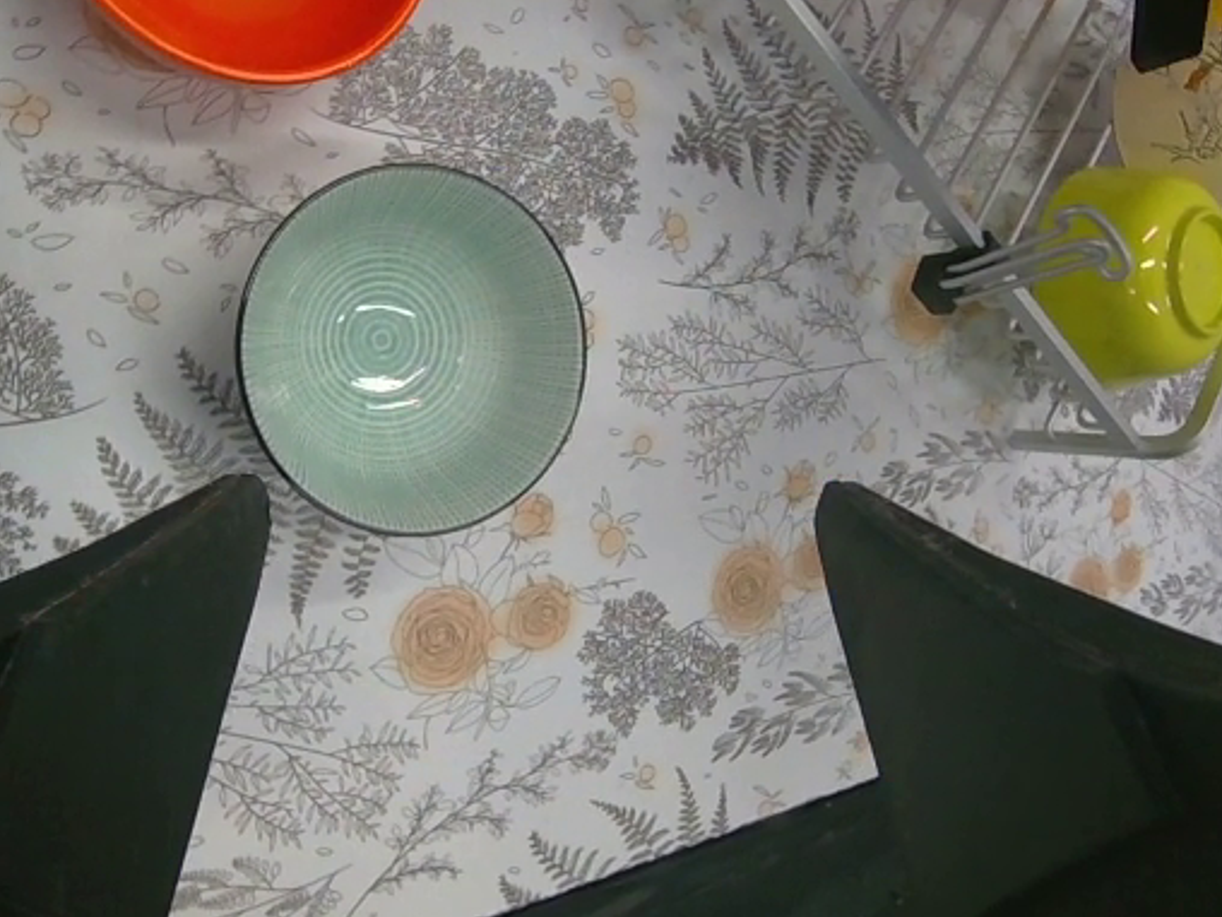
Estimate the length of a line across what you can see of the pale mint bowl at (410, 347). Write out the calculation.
Physical span: about 11.1 cm
Edge pixels: (411, 164), (411, 533)
Span in the image = 533 - 164 = 369 px
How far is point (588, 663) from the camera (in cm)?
38.3
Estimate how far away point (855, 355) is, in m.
0.451
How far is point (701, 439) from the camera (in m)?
0.408
